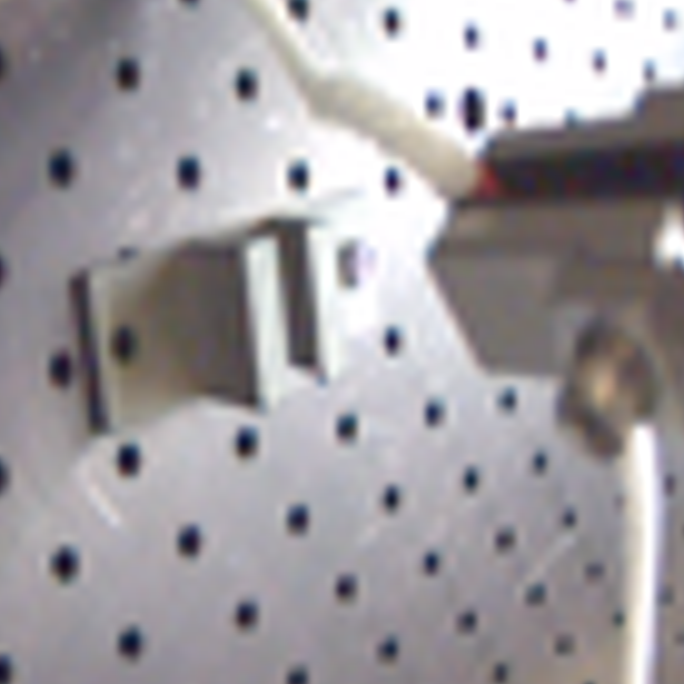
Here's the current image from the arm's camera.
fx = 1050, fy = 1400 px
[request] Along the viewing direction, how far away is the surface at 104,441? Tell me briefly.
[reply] 9.4in, roughly.
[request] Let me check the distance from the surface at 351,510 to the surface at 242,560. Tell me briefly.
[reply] Estimated: 1.5in.
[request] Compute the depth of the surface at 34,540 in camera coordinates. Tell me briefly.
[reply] The surface at 34,540 sits about 9.0in away.
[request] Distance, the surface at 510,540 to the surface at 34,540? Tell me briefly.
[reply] About 6.6in, straight-line.
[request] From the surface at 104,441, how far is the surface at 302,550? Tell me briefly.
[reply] Estimated: 2.6in.
